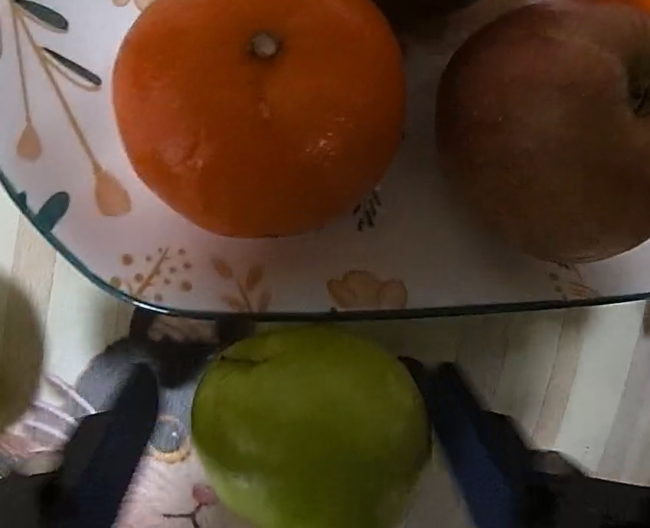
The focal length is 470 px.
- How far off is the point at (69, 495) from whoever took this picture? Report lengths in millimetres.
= 63
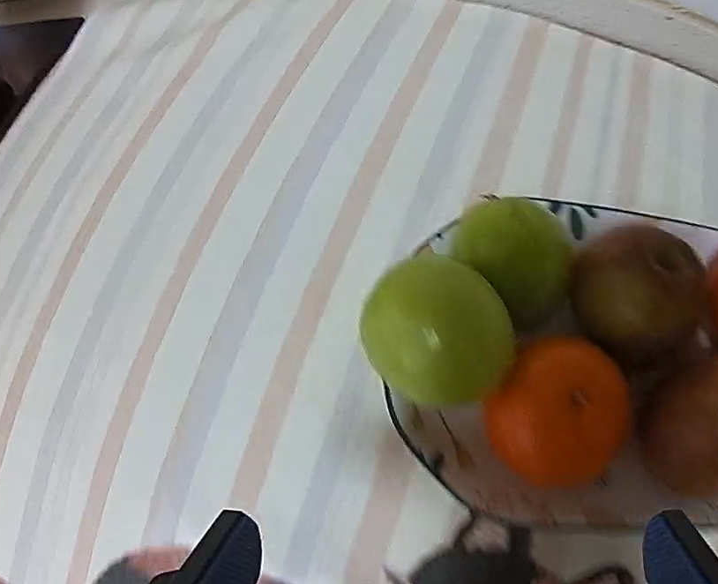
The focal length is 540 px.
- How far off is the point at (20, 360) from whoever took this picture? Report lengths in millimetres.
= 276
